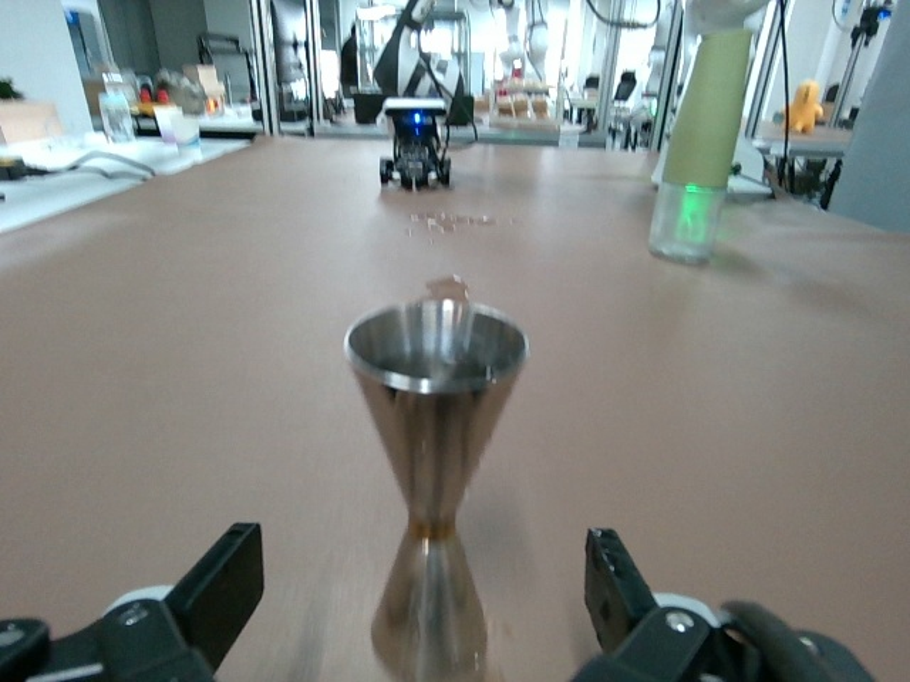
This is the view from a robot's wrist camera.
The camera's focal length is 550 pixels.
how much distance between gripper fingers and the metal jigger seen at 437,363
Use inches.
2.3 in.
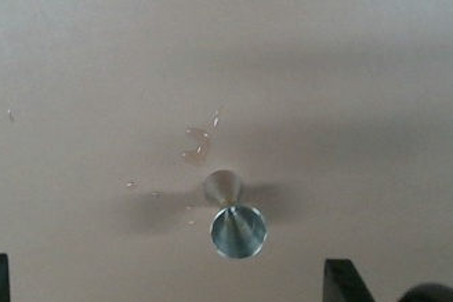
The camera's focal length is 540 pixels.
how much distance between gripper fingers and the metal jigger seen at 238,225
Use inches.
12.4 in.
